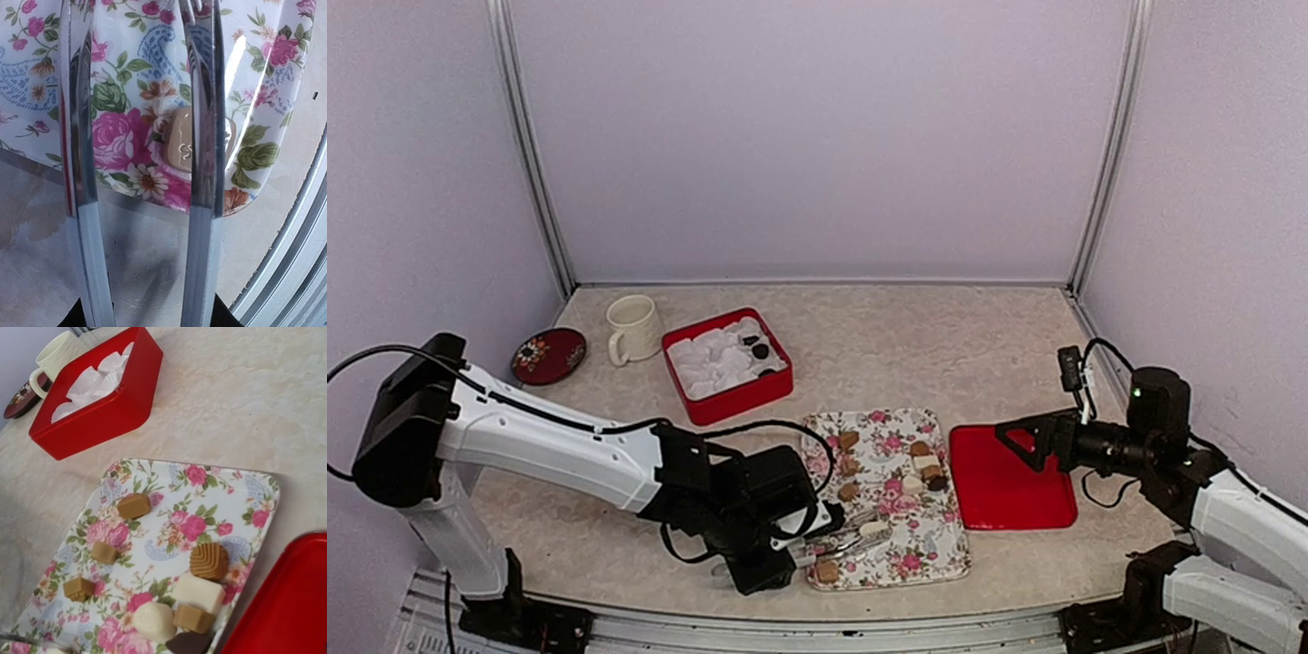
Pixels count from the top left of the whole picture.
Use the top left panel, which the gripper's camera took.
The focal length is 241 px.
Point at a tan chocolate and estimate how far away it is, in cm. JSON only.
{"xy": [178, 143], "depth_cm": 8.6}
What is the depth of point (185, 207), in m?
0.085
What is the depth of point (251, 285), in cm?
11.4
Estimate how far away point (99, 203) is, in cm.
10.1
